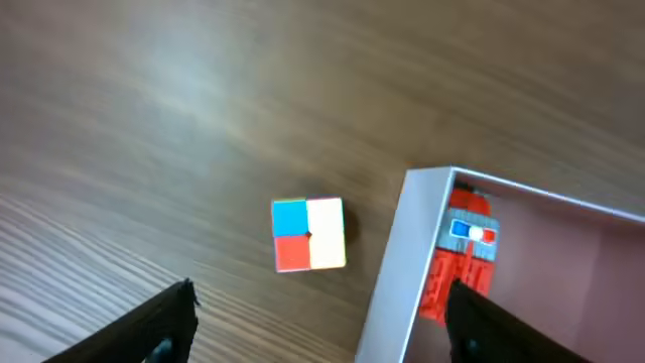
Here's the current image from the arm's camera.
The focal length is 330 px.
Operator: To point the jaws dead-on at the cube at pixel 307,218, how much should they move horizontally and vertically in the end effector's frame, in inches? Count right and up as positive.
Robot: -0.4, -2.4
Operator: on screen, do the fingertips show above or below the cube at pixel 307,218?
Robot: below
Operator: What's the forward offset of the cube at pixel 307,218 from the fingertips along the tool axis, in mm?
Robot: 138
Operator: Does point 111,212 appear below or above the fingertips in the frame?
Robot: above
